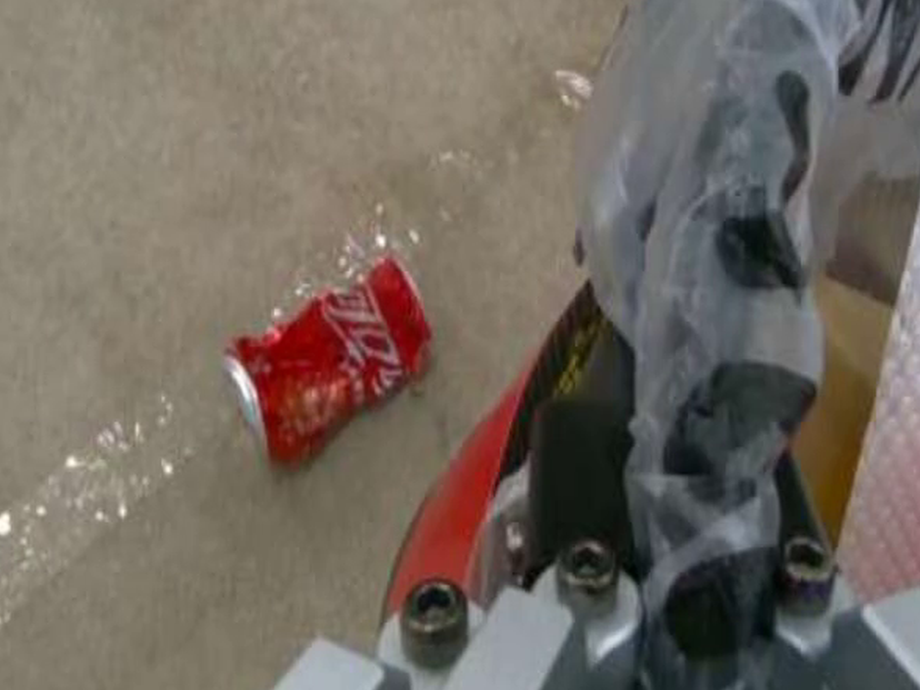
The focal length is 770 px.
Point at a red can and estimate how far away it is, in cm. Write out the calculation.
Position in the image: (329, 358)
Edges: (247, 413), (423, 314)
Apparent size = sqrt((423 - 247)^2 + (413 - 314)^2) = 202 px
True size: about 11.9 cm
Distance = focal length * true size / apparent size = 770 * 11.9 / 202 = 45.4 cm
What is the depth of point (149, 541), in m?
0.445
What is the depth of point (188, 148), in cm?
54.5
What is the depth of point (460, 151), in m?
0.615
